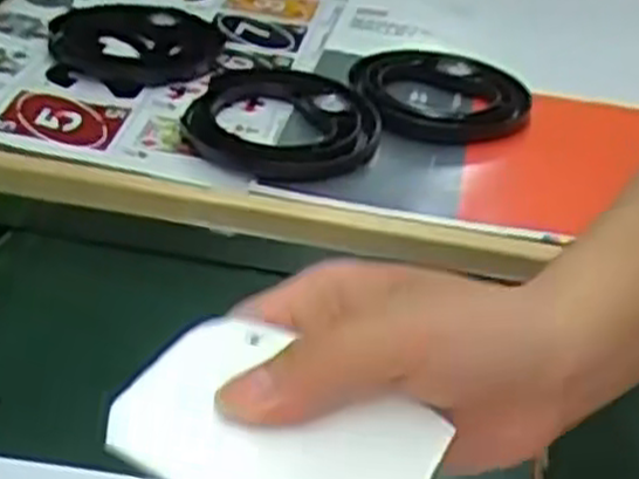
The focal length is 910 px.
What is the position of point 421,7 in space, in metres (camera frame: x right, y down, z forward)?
(0.084, -0.190, 0.753)

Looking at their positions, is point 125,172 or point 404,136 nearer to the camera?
point 125,172

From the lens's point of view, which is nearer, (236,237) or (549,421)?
(549,421)

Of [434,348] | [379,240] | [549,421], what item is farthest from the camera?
[379,240]

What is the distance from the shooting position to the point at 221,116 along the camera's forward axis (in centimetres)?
62.1

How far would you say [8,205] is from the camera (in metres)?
0.547

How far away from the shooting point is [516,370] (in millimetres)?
272

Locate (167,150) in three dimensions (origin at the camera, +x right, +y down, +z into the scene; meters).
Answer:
(-0.097, -0.057, 0.583)

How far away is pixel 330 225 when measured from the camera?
530mm

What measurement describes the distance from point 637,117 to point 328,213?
0.267 meters

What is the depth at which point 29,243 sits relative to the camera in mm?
529

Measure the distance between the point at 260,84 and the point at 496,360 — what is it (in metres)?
0.413

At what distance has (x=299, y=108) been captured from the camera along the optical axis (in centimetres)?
63.4

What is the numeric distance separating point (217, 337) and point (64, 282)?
0.983 feet

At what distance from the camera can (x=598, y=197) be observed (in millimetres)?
702

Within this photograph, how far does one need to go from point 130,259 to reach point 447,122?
9.94 inches

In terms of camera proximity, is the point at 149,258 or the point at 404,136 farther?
the point at 404,136

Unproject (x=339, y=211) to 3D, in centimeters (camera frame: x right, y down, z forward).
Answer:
(1.2, -1.7, 54.4)

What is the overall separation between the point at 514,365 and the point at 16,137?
1.323ft

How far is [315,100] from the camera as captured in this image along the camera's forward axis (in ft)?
2.081

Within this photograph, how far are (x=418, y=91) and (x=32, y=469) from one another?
0.408 metres

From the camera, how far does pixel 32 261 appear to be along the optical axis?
53.1cm

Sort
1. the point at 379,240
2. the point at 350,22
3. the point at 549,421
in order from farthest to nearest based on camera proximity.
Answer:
1. the point at 350,22
2. the point at 379,240
3. the point at 549,421
